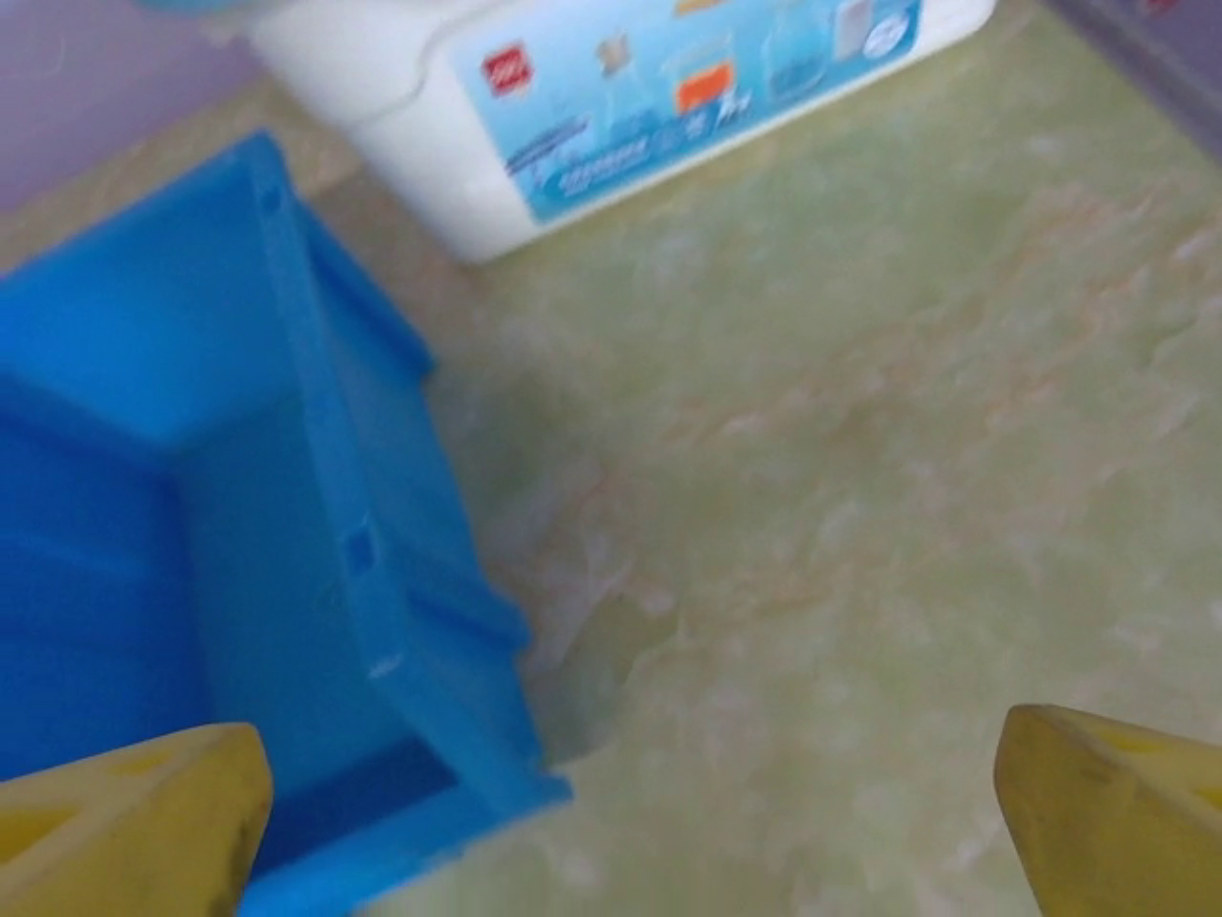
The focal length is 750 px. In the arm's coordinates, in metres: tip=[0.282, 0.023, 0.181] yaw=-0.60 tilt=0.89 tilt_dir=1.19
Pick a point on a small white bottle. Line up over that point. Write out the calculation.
Small white bottle: at (443, 90)
Going straight down, the gripper lands at: (771, 777)
Offset right in the image ~ -0.080 m
Offset up in the image ~ 0.221 m
Image right, in the arm's axes = (cos(yaw), sin(yaw)) = (cos(-0.60), sin(-0.60)) = (0.825, -0.565)
Image up, in the arm's axes = (-sin(yaw), cos(yaw)) = (0.565, 0.825)
Move = offset right * image right + offset up * image up = -0.080 * (0.825, -0.565) + 0.221 * (0.565, 0.825) = (0.059, 0.228) m
New position = tip + move = (0.282, 0.023) + (0.059, 0.228) = (0.341, 0.251) m
Distance to move = sqrt(0.059**2 + 0.228**2) = 0.236 m
Lined up to begin with (within 0.02 m)? 0.236 >= 0.02, so no
